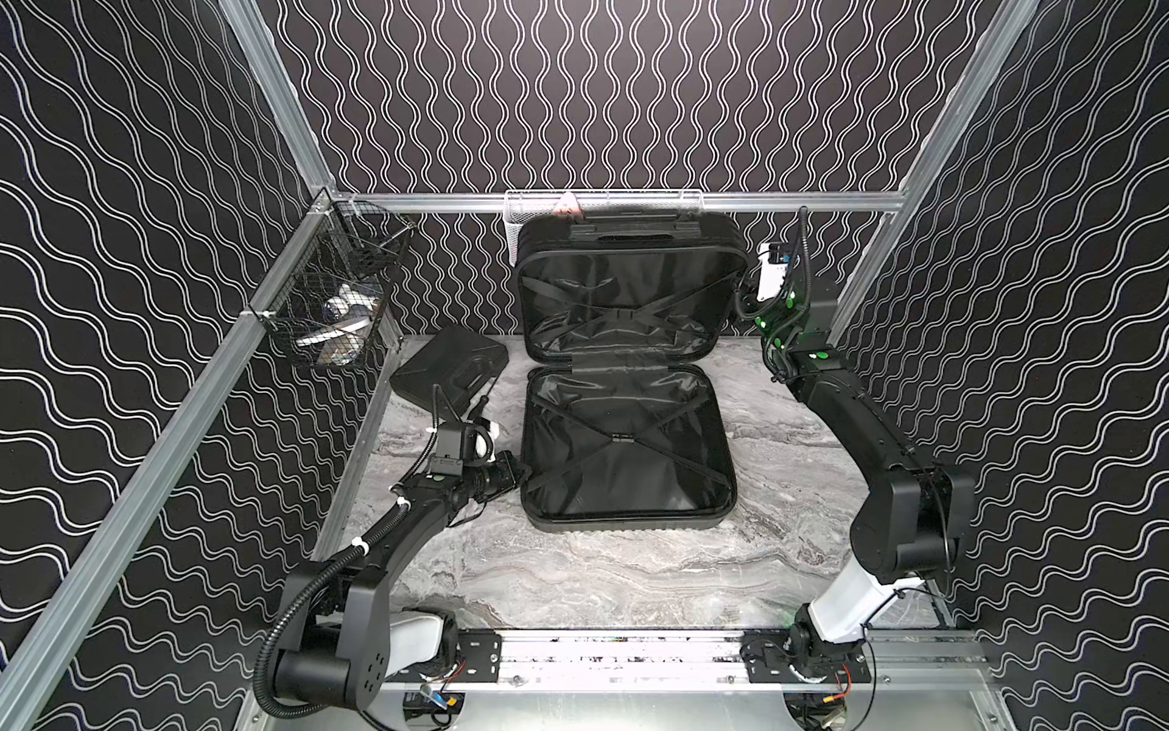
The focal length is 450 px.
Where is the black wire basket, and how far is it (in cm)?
(324, 304), 85.4 cm
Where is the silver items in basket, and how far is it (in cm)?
(340, 342), 84.1 cm
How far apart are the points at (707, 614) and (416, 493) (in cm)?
54.9
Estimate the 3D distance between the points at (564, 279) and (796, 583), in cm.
72.9
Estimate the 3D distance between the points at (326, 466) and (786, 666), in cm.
94.8
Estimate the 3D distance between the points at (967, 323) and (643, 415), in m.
0.621
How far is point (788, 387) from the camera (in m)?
0.675
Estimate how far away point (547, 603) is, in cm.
81.4
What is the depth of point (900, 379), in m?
0.971
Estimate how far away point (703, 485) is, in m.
0.939
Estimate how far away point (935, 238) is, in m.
0.883
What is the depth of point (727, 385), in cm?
112.9
